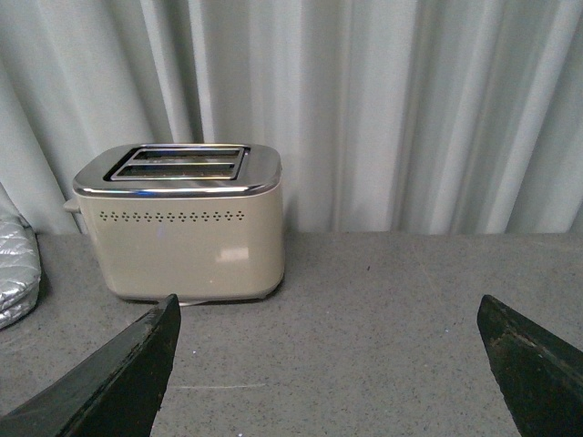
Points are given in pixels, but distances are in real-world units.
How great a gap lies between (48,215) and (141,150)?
274mm

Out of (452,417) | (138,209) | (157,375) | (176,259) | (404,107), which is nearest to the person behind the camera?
(157,375)

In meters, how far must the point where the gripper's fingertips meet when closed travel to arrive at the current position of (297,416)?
0.31

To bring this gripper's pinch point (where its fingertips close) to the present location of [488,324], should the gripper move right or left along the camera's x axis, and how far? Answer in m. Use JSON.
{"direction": "right", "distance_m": 0.044}

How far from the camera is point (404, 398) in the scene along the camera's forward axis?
376 mm

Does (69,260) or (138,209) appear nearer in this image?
(138,209)

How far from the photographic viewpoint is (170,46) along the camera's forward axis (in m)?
0.53

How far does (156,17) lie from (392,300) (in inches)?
20.25

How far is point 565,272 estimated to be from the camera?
556mm

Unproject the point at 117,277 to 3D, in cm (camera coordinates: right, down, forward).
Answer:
(-22.8, 7.1, 47.2)

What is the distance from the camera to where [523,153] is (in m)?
0.58

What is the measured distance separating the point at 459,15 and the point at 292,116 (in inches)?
10.97

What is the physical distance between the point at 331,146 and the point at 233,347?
37.1 cm

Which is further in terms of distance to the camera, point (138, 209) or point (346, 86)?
point (346, 86)

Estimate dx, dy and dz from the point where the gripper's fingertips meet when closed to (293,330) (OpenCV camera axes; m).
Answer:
(-0.006, 0.114, 0.361)

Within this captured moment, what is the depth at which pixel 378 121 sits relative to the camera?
1.896 feet

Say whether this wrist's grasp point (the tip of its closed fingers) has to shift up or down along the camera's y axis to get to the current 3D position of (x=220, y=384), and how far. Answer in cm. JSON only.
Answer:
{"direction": "down", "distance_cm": 15.4}

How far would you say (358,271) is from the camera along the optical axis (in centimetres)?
56.3

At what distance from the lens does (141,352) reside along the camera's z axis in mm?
76

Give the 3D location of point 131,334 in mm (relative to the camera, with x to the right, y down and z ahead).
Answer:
(-35, 25, 79)

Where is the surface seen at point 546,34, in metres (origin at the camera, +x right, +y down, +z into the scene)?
(0.352, -0.262, 0.498)

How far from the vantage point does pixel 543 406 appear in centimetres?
7.6

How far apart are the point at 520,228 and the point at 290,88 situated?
0.51m

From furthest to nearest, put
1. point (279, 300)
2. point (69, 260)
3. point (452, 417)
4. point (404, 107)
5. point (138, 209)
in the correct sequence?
point (69, 260) → point (404, 107) → point (279, 300) → point (138, 209) → point (452, 417)

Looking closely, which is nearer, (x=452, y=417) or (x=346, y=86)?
(x=452, y=417)

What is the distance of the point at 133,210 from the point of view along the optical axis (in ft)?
1.37

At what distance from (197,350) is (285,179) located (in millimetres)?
329
